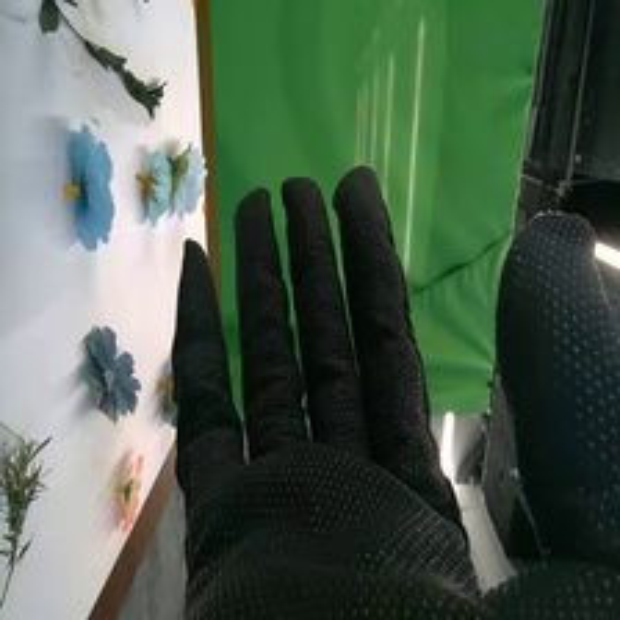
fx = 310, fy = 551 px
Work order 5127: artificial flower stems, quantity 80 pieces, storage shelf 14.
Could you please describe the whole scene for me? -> A black, dotted glove-like hand reaches into view beside a white surface with artificial-looking flowers and leafy sprigs scattered on it. A bright green sheet hangs or lies behind the hand, and dark equipment is visible on the right.
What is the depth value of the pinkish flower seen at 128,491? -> 11.4 in
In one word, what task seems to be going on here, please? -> Sorting
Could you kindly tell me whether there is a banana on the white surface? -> No, there is no banana on the white surface.
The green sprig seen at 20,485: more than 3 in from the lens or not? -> yes
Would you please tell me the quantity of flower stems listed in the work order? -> The work order lists 80 pieces.
